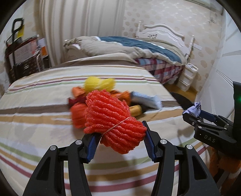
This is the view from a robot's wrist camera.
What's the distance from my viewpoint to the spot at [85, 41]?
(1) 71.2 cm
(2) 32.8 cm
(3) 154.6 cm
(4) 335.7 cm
(1) 71.2 cm
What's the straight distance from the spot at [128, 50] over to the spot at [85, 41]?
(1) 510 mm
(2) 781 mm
(1) 510 mm
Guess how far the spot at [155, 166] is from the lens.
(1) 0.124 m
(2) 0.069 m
(1) 0.124 m
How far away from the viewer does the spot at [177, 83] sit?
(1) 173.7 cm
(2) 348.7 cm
(1) 173.7 cm
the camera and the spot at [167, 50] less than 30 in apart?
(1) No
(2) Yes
(1) No
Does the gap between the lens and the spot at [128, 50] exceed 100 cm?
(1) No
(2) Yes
(1) No
